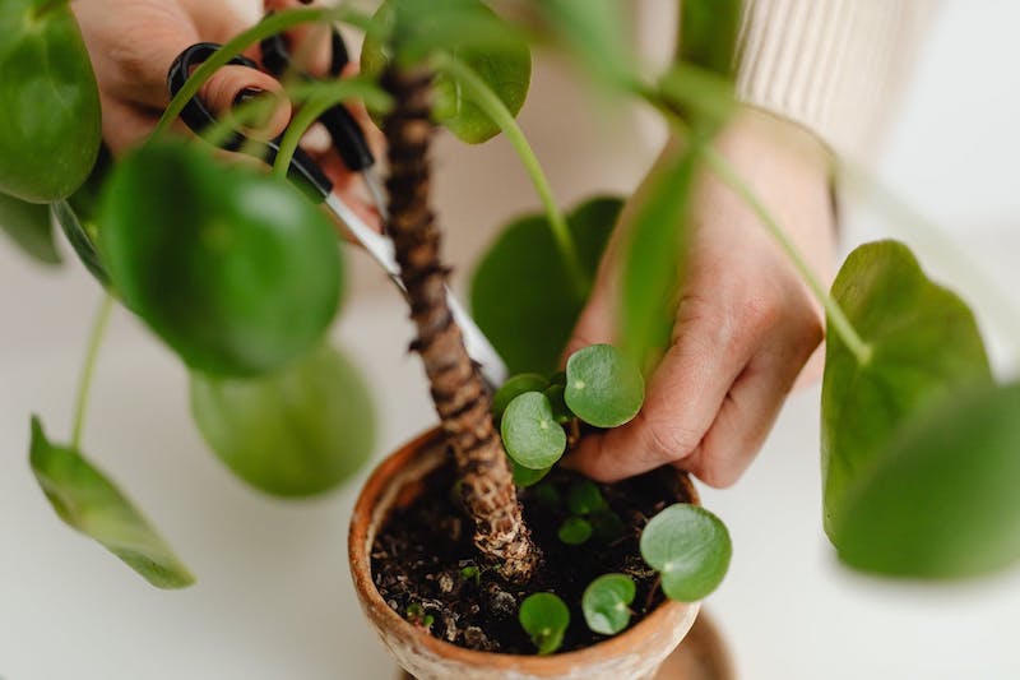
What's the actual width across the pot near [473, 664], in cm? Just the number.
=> 9.4
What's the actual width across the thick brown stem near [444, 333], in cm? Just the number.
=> 1.2
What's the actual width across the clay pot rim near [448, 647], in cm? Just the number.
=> 8.8
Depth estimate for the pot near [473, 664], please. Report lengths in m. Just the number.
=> 0.442
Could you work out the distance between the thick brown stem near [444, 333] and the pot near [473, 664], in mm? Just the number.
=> 95
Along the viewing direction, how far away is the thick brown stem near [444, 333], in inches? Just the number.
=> 16.4
